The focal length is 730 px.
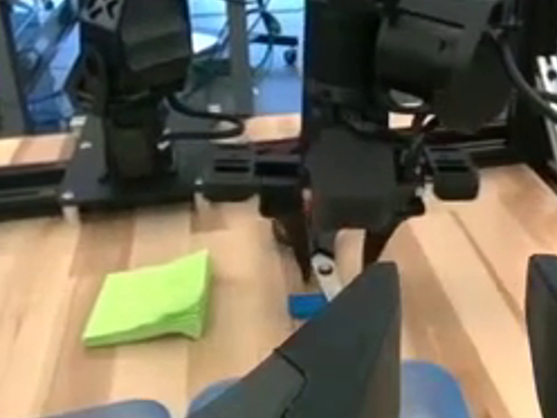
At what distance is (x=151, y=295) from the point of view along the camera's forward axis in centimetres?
51.6

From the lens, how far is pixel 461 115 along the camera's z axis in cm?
39.0

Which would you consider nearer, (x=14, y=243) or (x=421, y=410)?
(x=421, y=410)

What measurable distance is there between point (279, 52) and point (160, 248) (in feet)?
9.30

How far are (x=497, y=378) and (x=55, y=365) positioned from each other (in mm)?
270

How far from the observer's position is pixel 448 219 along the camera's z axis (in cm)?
59.8

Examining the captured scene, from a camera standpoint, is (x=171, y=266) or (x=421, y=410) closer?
(x=421, y=410)

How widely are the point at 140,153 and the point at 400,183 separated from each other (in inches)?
11.00

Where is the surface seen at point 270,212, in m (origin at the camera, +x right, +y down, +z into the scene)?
(-0.003, 0.002, 0.488)

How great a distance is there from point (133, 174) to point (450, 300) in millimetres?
297

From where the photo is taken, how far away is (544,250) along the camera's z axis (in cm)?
54.4

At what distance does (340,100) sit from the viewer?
433 millimetres

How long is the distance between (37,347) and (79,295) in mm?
56

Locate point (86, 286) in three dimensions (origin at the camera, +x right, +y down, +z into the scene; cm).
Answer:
(-13.4, 5.4, 55.3)

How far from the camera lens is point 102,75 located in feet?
1.95

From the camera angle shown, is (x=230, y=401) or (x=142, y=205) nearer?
(x=230, y=401)

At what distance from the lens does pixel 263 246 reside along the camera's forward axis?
0.58 m

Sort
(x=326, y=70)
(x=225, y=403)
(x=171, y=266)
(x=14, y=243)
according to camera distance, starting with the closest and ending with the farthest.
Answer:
(x=225, y=403) < (x=326, y=70) < (x=171, y=266) < (x=14, y=243)

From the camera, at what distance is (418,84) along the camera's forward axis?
38.9cm

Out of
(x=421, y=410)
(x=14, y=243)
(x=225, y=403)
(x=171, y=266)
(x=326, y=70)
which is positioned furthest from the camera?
(x=14, y=243)

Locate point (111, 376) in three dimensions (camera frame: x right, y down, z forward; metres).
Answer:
(-0.097, 0.099, 0.463)

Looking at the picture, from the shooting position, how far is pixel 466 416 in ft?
1.18

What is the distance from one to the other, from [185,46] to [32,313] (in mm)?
239
